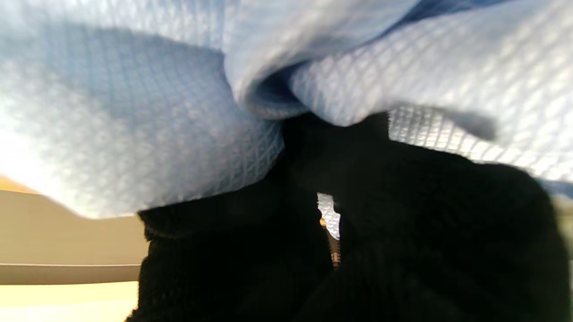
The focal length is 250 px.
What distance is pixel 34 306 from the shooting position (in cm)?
35.3

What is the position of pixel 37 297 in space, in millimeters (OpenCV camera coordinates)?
(-378, 208, 360)

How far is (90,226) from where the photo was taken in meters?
0.421

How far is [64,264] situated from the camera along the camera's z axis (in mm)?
392

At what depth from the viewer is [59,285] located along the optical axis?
376mm

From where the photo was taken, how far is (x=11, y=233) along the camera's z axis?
0.377 meters

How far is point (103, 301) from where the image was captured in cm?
39.1

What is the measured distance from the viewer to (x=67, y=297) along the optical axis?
1.224ft

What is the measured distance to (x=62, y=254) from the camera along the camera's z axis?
0.395 metres

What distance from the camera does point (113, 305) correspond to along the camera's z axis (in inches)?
15.85
